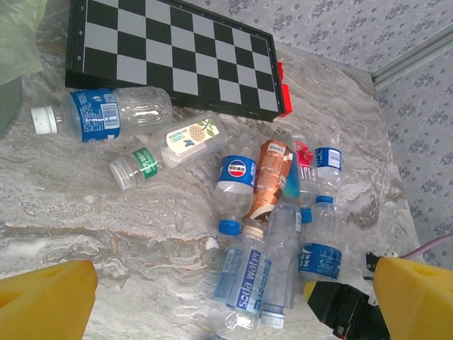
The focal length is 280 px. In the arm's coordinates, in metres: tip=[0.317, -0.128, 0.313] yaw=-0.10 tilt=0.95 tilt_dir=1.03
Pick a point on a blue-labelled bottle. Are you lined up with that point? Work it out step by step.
Blue-labelled bottle: at (233, 195)
Going straight down, the gripper lands at: (109, 278)
Error right in the image ≈ 0.144 m
Error up in the image ≈ 0.114 m
Image right, in the arm's axes = (cos(yaw), sin(yaw)) = (cos(-0.10), sin(-0.10)) = (0.995, -0.100)
Image up, in the arm's axes = (-sin(yaw), cos(yaw)) = (0.100, 0.995)
Move = error right × image right + error up × image up = 0.144 × (0.995, -0.100) + 0.114 × (0.100, 0.995) = (0.155, 0.099) m
Goal = tip + move = (0.317, -0.128) + (0.155, 0.099) = (0.472, -0.029) m
Distance to move = √(0.155² + 0.099²) = 0.184 m
Lined up (within 0.02 m)? 0.184 ≥ 0.02, so no
